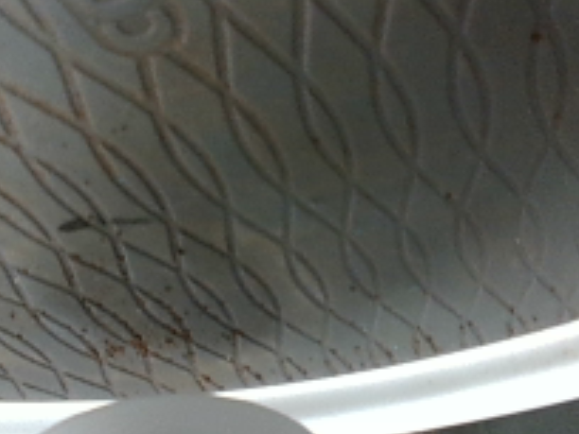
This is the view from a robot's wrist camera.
dist point (78, 60) to point (429, 248), in cm? Roughly is fine.
approx. 7 centimeters

dist point (256, 46) to point (421, 171), in cm? Roughly is fine.
approx. 4 centimeters

dist point (327, 381) to point (577, 154), in cm? Roughly is fine.
approx. 9 centimeters

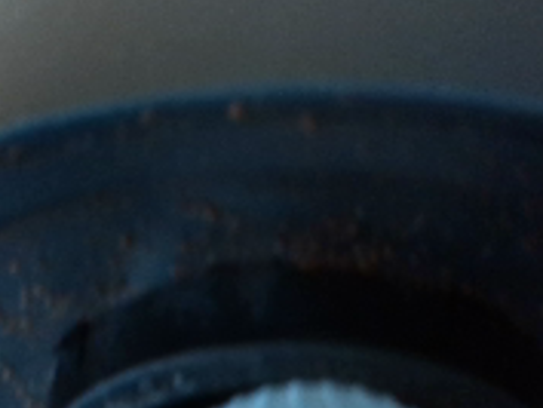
dist point (231, 299) to point (280, 397), in cm? Roughly is fine.
approx. 1 centimeter

dist point (529, 400) to point (38, 219), in cm? Roughly is fine.
approx. 5 centimeters

dist point (87, 391) to point (314, 246), in cm? Roughly is fine.
approx. 3 centimeters

